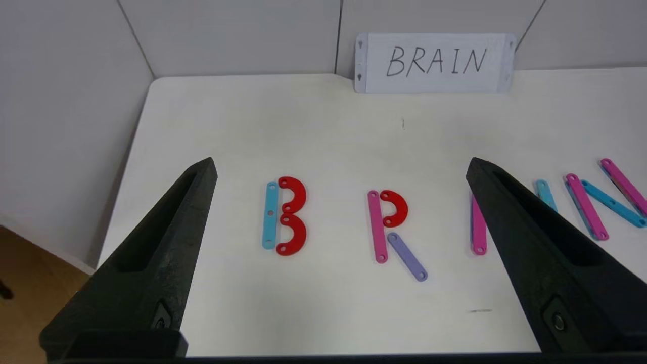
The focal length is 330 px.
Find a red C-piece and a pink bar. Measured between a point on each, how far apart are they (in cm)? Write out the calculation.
Red C-piece: pixel (394, 220), depth ≈ 53.2 cm
Pink bar: pixel (374, 195), depth ≈ 55.8 cm
Offset across the image ≈ 4.9 cm
Depth offset = 55.8 - 53.2 = 2.6 cm
Straight-line distance = √(offset across the image² + depth offset²) = √(4.9² + 2.6²) = 5.5 cm
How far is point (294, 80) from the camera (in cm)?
71.1
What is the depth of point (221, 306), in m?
0.46
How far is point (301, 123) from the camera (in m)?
0.64
